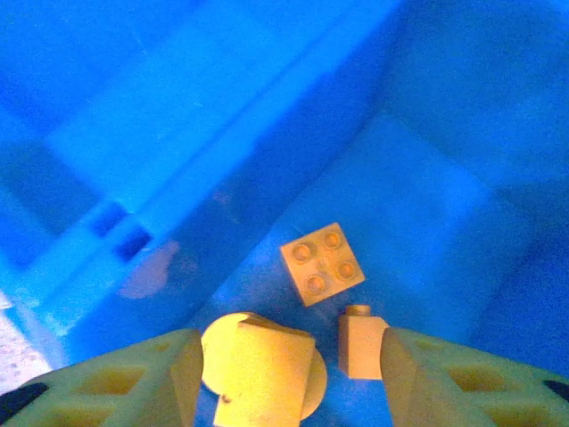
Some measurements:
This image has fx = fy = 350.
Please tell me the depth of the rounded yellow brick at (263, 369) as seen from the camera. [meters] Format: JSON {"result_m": 0.133}
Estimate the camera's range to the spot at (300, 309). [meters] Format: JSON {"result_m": 0.201}
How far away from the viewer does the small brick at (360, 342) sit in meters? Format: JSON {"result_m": 0.164}
